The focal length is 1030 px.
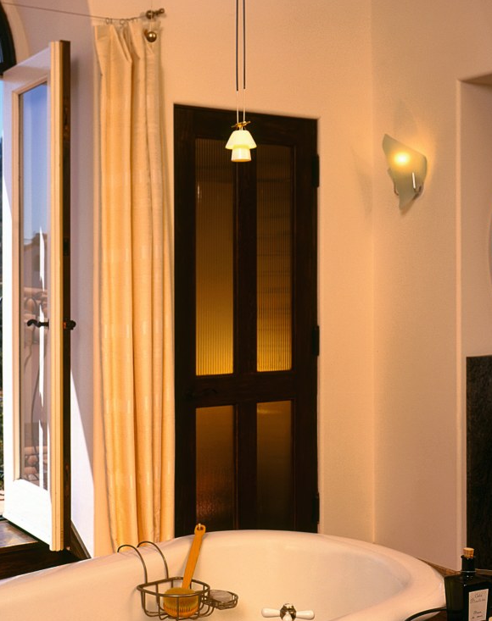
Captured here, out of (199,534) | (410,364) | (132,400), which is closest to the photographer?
(199,534)

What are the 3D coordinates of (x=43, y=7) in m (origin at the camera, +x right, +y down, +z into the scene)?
(-0.88, -1.29, 4.57)

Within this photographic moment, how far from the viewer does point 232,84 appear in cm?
465

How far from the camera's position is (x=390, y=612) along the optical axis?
2.39 m

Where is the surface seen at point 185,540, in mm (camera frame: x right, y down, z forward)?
(-180, 691, 3040)

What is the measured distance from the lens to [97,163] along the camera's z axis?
14.1ft

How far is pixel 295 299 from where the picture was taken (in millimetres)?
4847

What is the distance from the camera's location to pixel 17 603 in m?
2.54

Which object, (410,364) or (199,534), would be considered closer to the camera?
(199,534)

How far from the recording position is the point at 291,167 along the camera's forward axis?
4.87 m

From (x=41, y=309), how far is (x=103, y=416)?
682 mm

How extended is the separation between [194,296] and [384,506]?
1427 millimetres

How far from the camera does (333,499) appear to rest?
493 centimetres

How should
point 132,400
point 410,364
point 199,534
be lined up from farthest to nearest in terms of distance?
1. point 410,364
2. point 132,400
3. point 199,534

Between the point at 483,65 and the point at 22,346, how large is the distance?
232 cm

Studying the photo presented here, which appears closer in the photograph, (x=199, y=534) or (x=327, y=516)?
(x=199, y=534)

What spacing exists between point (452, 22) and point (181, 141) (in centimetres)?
127

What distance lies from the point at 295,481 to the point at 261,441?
26 cm

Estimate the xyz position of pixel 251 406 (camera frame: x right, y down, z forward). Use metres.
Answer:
(0.02, 0.44, 4.68)

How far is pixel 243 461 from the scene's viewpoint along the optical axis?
4.63 meters

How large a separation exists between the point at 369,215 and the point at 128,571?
108 inches

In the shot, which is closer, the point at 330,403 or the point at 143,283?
the point at 143,283

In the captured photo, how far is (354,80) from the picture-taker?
5100mm
